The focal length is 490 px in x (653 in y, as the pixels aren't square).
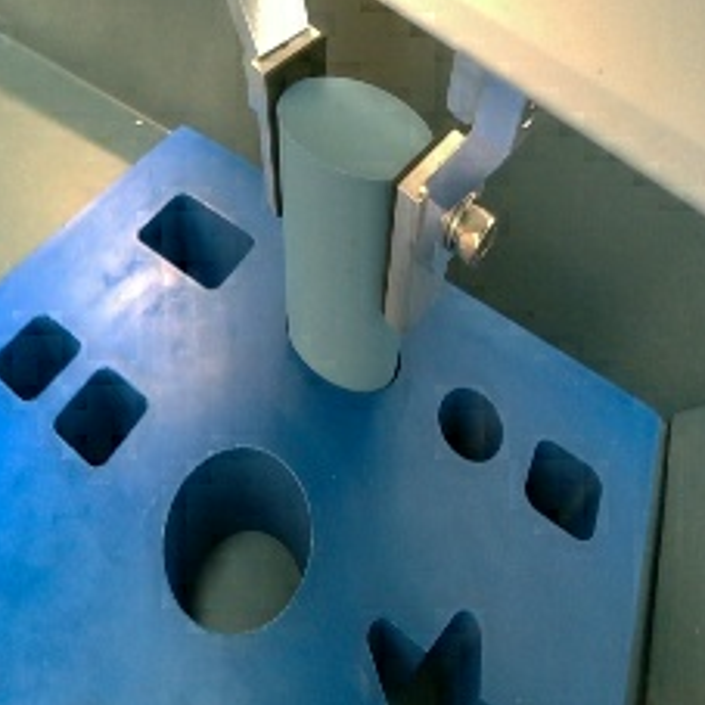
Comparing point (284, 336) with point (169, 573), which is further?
point (284, 336)

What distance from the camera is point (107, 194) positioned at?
0.673 feet

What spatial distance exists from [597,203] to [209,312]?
6.51 inches

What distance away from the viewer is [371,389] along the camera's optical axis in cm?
17.2

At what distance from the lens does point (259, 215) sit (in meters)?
0.210

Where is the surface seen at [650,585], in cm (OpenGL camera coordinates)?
(11.8, -6.9, -19.9)

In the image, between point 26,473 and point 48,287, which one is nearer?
point 26,473

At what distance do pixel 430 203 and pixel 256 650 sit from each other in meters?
0.098

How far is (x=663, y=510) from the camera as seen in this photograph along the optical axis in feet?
0.711

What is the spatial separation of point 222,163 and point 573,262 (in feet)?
0.545

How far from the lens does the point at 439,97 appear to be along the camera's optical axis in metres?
0.220

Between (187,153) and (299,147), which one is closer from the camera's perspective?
(299,147)

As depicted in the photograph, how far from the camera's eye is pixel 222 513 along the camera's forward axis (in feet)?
0.593

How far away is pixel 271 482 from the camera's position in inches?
6.58

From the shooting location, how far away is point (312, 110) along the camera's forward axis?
12.5cm

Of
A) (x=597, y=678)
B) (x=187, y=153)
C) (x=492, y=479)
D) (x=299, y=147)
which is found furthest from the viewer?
(x=187, y=153)

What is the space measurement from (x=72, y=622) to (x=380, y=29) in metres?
0.207

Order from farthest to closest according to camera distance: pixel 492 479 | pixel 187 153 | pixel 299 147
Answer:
pixel 187 153 → pixel 492 479 → pixel 299 147

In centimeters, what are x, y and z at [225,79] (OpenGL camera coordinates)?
(-7.2, 11.6, -26.5)

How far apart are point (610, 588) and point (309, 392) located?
104 millimetres

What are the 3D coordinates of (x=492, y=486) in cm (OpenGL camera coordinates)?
(4.6, -3.3, -16.2)

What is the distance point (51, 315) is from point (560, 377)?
0.627ft

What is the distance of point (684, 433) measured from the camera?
0.747 ft
